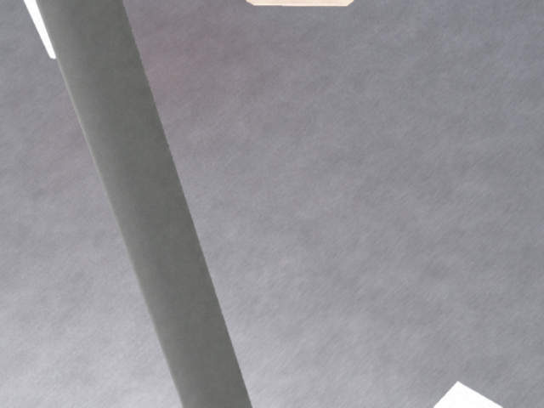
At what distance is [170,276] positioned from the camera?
0.898 meters

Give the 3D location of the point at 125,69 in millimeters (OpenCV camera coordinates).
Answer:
(-81, -74, 811)

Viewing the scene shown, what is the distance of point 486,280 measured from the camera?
2196 mm

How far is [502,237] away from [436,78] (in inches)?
15.74

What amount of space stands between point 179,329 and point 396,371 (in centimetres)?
122.7

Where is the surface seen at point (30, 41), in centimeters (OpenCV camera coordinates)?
(-47.7, -32.1, 290.9)

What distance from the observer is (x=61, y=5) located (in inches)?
30.62

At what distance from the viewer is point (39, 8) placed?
0.792 metres

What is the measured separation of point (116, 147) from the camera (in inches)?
32.93

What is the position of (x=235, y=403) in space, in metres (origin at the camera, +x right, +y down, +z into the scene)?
(-0.025, 0.132, 0.978)

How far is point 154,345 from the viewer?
7.442 ft

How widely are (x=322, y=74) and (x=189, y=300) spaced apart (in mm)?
1735

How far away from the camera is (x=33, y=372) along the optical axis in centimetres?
229.1

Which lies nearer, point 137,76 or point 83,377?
point 137,76

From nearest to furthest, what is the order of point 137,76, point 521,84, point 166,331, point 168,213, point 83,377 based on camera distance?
point 137,76, point 168,213, point 166,331, point 83,377, point 521,84

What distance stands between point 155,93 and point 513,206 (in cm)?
74.7

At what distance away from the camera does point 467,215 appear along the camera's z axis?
2.296 m

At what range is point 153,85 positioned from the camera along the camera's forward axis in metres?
2.715

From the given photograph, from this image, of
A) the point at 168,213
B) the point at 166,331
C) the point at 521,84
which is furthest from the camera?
the point at 521,84

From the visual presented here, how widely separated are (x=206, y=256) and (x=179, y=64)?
0.507 m

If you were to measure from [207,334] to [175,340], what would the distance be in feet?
0.068

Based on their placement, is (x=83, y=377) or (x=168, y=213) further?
(x=83, y=377)
